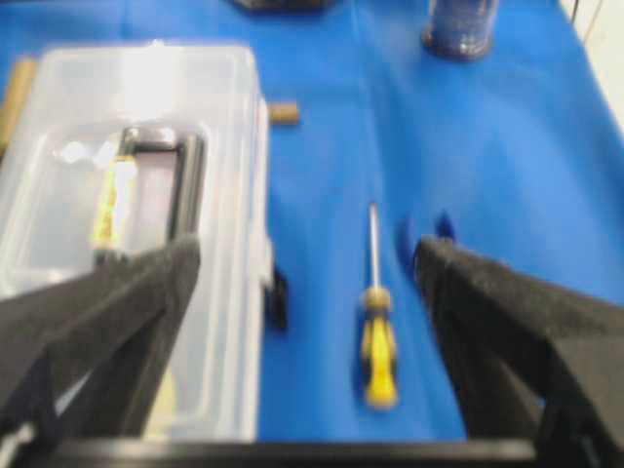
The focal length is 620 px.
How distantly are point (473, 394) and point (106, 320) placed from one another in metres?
0.075

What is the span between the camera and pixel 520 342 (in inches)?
3.95

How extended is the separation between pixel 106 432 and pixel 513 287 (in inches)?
3.32

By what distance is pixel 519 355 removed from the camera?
101 millimetres

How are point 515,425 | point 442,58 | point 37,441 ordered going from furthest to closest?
1. point 442,58
2. point 515,425
3. point 37,441

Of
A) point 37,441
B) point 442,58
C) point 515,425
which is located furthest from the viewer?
point 442,58

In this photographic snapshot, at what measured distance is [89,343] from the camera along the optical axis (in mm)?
103

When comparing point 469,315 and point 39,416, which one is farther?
point 469,315

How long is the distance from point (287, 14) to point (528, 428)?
1.890ft

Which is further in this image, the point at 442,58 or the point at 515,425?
the point at 442,58

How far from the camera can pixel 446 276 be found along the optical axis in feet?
0.454

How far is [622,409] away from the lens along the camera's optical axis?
0.288 ft

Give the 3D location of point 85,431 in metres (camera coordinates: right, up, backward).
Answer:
(-0.043, -0.040, -0.123)

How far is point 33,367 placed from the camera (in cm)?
9.0

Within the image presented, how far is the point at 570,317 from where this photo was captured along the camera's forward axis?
10.1cm

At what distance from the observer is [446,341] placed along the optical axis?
142mm

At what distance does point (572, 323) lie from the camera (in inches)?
3.87

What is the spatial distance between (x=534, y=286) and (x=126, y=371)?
3.38 inches

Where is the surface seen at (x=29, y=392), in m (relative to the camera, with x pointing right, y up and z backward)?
(-0.039, -0.024, -0.090)

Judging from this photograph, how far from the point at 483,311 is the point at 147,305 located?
0.223 ft

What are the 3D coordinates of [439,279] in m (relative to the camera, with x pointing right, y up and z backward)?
(0.032, -0.011, -0.144)

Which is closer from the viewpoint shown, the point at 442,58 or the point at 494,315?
the point at 494,315
